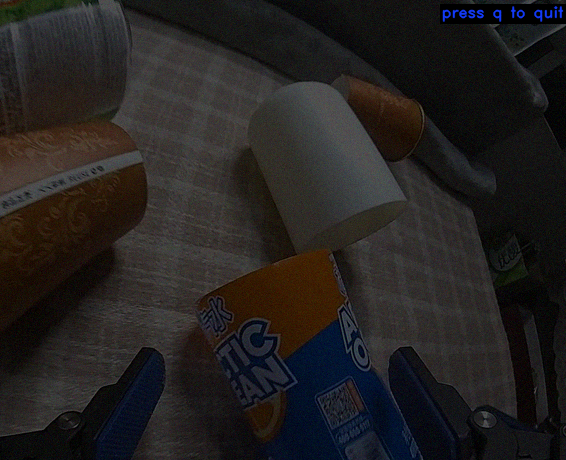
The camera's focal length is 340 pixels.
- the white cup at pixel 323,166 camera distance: 17 cm
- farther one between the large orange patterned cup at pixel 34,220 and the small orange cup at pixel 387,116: The small orange cup
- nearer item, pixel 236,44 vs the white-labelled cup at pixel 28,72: The white-labelled cup at pixel 28,72
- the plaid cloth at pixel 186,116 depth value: 21 cm
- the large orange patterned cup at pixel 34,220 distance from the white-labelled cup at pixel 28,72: 6 cm
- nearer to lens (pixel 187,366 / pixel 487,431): Pixel 487,431
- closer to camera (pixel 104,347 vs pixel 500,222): Pixel 104,347
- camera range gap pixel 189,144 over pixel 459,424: 14 cm
